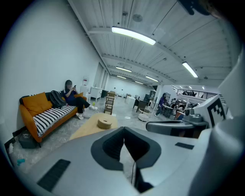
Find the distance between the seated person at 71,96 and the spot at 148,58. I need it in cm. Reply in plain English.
The distance separating the seated person at 71,96 and the spot at 148,58 is roughly 344.5 centimeters.
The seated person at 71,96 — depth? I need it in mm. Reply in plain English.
Looking through the camera, the seated person at 71,96 is about 1338 millimeters away.
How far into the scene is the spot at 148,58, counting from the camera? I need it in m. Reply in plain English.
The spot at 148,58 is at a depth of 2.275 meters.
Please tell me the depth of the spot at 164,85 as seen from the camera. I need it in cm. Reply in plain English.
The z-distance from the camera to the spot at 164,85 is 442.2 centimeters.
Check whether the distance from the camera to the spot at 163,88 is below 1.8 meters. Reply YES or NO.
NO
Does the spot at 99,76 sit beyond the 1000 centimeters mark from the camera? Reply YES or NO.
NO
